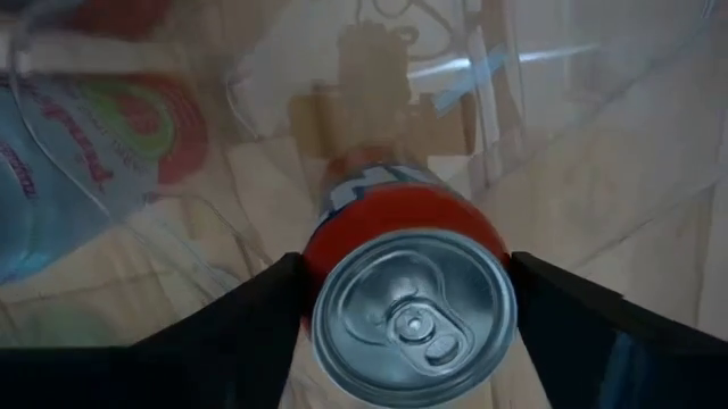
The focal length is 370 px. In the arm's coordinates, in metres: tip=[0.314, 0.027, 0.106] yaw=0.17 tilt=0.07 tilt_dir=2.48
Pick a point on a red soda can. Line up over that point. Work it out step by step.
Red soda can: at (413, 316)
Spot straight below the gripper: (400, 271)
Error right in the picture ≈ 0.002 m
Error up in the picture ≈ -0.004 m
Picture right, in the arm's axes = (cos(yaw), sin(yaw)) = (cos(0.17), sin(0.17)) = (0.986, 0.169)
Picture up, in the arm's axes = (-sin(yaw), cos(yaw)) = (-0.169, 0.986)
Move = error right · picture right + error up · picture up = 0.002 · (0.986, 0.169) + (-0.004) · (-0.169, 0.986) = (0.003, -0.004) m
New position = tip + move = (0.314, 0.027) + (0.003, -0.004) = (0.317, 0.023) m
Length of the move = √(0.003² + (-0.004)²) = 0.005 m
Lined up before moving (within 0.02 m)? 0.005 < 0.02, so yes
